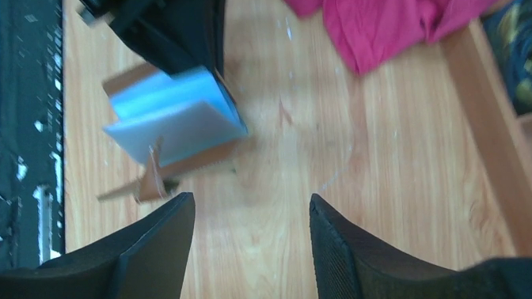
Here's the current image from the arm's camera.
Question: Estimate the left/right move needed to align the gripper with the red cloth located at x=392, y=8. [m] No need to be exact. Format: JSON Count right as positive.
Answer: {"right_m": 0.11}

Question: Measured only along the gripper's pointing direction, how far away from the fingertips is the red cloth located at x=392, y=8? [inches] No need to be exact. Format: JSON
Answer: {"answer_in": 7}

